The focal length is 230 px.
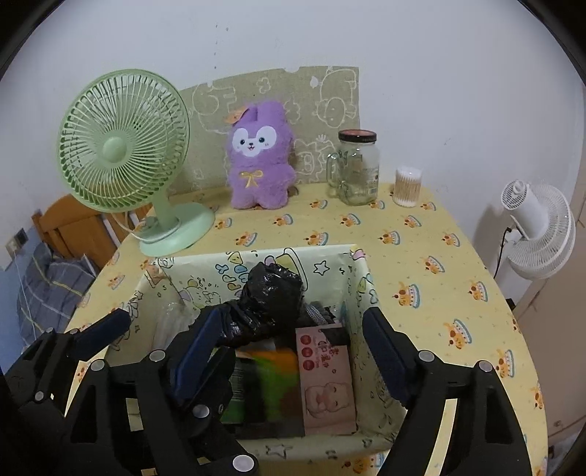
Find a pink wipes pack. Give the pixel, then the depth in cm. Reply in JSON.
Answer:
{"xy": [326, 380], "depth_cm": 14.6}

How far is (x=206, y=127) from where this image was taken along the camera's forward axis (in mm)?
439

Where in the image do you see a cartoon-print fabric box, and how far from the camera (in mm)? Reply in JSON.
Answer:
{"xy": [362, 278], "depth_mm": 155}

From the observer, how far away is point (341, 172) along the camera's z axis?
15.55 inches

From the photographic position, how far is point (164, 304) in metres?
0.186

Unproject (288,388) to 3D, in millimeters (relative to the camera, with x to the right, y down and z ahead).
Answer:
(-2, 101, 145)

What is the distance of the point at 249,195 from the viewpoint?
16.67 inches

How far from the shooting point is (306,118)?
42.4 centimetres

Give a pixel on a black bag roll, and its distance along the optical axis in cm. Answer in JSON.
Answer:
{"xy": [267, 303], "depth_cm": 16.1}

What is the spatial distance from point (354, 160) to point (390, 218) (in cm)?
12.4

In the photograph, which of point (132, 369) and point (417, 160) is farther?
point (417, 160)

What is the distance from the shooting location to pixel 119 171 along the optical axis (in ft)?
0.728

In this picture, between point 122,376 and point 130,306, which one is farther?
point 130,306

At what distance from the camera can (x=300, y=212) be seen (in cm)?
41.6

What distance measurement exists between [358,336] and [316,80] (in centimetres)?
46.7

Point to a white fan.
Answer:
[538,230]

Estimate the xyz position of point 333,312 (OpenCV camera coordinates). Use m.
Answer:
(0.041, 0.060, 0.213)

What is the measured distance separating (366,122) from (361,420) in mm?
510

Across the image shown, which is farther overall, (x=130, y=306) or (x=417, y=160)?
(x=417, y=160)

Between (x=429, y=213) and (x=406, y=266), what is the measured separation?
18.0 centimetres

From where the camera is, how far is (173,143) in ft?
0.863
